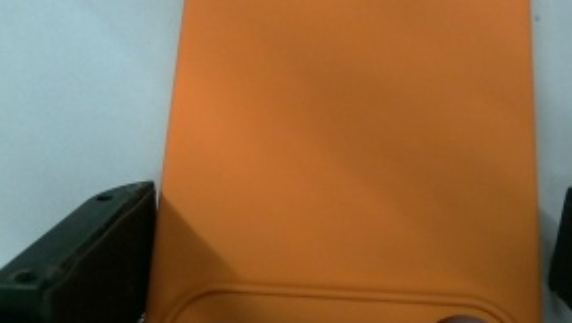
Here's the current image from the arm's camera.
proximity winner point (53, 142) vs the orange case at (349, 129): The orange case at (349, 129)
